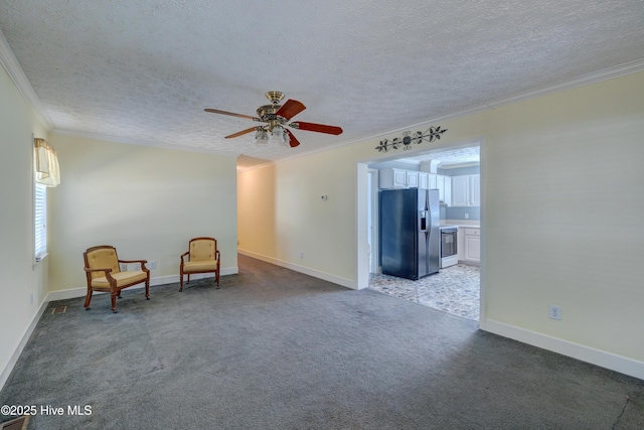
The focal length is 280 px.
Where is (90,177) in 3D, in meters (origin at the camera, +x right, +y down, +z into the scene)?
(-3.59, -0.58, 4.31)

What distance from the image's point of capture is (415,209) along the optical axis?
16.8ft

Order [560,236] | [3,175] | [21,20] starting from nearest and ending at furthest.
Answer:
[21,20], [3,175], [560,236]

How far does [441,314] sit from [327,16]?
346 centimetres

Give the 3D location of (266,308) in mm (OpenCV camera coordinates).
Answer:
(-759, 1272, 3783)

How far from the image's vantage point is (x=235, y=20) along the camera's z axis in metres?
1.70

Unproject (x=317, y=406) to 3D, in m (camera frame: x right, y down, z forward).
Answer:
(-0.03, 1.33, 1.93)

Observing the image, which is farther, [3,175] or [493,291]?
[493,291]

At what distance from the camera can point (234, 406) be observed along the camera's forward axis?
1930 millimetres

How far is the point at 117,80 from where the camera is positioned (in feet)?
8.15

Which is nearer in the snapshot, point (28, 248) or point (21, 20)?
point (21, 20)

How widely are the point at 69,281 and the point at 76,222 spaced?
2.93 feet

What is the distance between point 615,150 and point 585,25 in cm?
118

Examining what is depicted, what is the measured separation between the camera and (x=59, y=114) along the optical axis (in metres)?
3.39

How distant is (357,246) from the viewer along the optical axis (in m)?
4.66

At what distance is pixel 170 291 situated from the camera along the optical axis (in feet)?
14.9

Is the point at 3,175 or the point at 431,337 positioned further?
the point at 431,337

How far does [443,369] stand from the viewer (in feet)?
7.77

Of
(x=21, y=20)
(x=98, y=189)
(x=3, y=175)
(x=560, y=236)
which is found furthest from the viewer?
(x=98, y=189)

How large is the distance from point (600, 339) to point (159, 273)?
587 cm

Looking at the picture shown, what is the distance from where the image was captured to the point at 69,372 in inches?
91.0

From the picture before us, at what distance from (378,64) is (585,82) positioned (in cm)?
186

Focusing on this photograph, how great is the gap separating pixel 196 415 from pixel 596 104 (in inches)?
157
